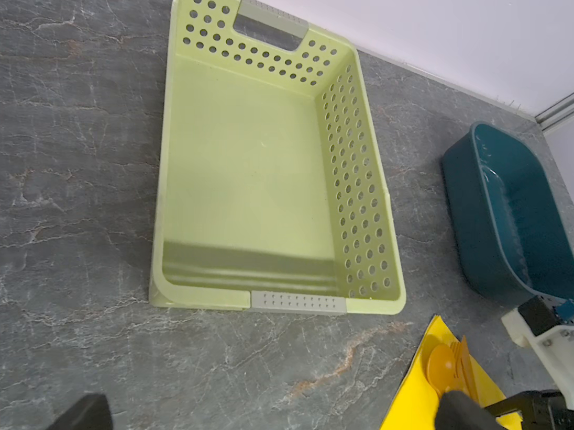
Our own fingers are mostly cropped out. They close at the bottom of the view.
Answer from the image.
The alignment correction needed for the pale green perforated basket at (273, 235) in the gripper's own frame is 0.4 in to the right and 3.7 in down.
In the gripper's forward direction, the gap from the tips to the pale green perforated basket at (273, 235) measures 10.1 in.
